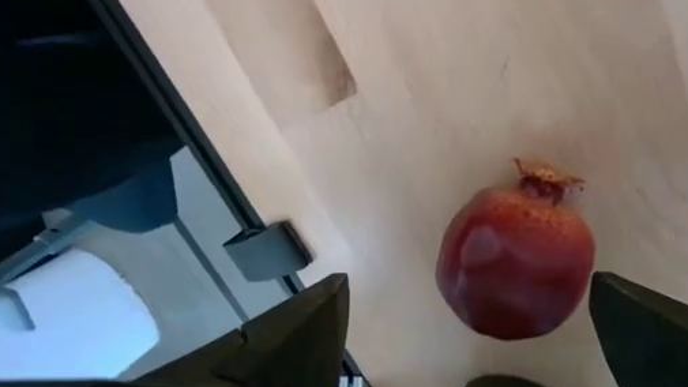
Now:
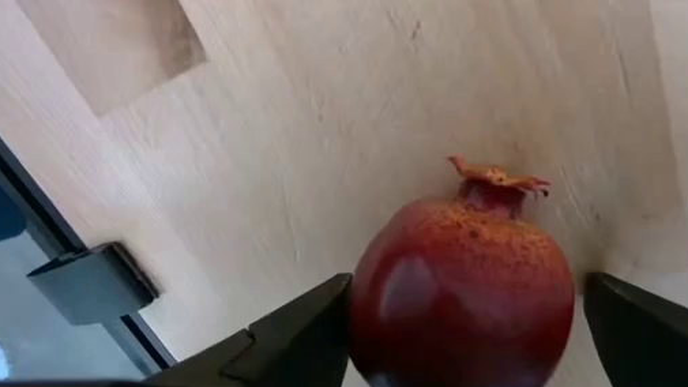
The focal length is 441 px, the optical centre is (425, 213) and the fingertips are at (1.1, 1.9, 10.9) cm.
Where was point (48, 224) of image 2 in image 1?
[238, 207]
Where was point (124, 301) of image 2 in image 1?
[287, 265]
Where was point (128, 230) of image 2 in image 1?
[295, 212]
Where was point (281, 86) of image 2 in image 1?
[408, 108]
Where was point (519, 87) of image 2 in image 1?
[579, 105]
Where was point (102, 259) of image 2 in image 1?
[276, 233]
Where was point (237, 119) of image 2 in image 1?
[376, 131]
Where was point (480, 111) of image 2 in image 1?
[550, 121]
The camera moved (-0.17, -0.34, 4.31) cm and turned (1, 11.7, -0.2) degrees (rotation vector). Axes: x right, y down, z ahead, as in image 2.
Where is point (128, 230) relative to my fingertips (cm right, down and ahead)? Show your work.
In image 1: (295, 212)
Lens distortion: small
Corrected for the turn = (295, 212) rotated by (-1, -11.7, 0.2) degrees = (189, 219)
Shift in x = 189 − 128 = 61 px
Pixels from centre = 189 − 425 = -236 px
Depth = (focal length × move right − pixels from centre × move ahead) ÷ shift = (441 × (-0.17) − (-236) × 4.31) ÷ 61 = (-74.97 − (-1017.16)) ÷ 61 = 942.19 ÷ 61 = 15.4 cm
Right of the camera ≈ -10.5 cm
Down from the camera ≈ 0.6 cm
Offset = (right, down, depth) − fingertips = (-10.5, 0.6, 15.4) − (1.1, 1.9, 10.9) = (-11.6, -1.3, 4.5) cm
Between the fingers? no
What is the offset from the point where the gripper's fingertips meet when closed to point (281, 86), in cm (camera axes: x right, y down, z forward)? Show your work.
In image 1: (408, 108)
Lens distortion: small
Corrected for the turn = (408, 108) rotated by (-1, -11.7, 0.2) degrees = (316, 113)
Shift in x = 316 − 281 = 35 px
Pixels from centre = 316 − 425 = -109 px
Depth = (focal length × move right − pixels from centre × move ahead) ÷ shift = (441 × (-0.17) − (-109) × 4.31) ÷ 35 = (-74.97 − (-469.79)) ÷ 35 = 394.82 ÷ 35 = 11.3 cm
Right of the camera = (x − centre x) × depth ÷ focal length = (281 − 425) × 11.3 ÷ 441 = -3.7 cm
Down from the camera = (y − centre y) × depth ÷ focal length = (86 − 213) × 11.3 ÷ 441 = -3.3 cm
Offset = (right, down, depth) − fingertips = (-3.7, -3.3, 11.3) − (1.1, 1.9, 10.9) = (-4.8, -5.2, 0.4) cm
Between the fingers? no
